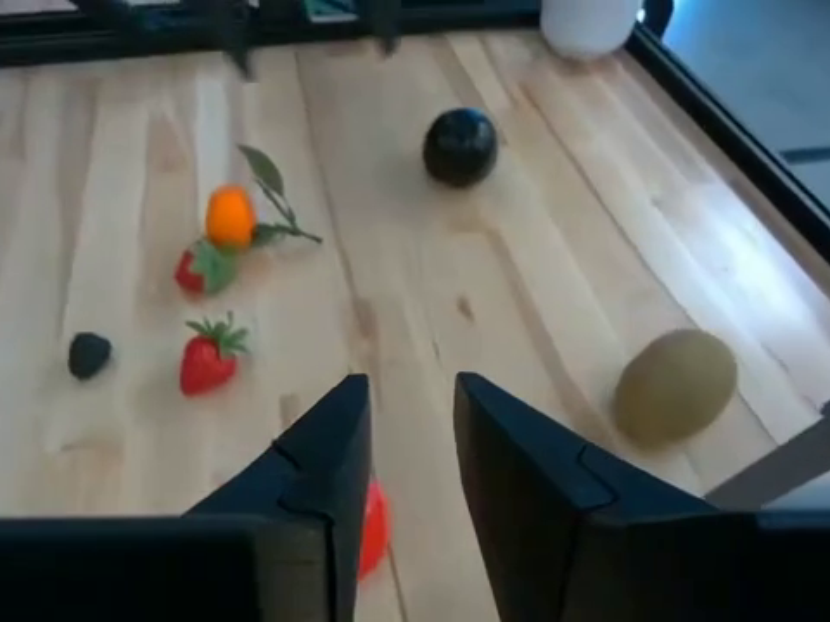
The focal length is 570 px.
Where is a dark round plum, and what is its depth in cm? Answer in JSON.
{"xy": [460, 140], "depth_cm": 42.2}
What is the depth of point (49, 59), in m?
0.547
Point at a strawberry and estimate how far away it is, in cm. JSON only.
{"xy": [210, 361], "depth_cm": 31.7}
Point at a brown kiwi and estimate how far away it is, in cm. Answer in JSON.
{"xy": [678, 380], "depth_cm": 29.5}
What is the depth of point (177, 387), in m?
0.333
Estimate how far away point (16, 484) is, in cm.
29.5
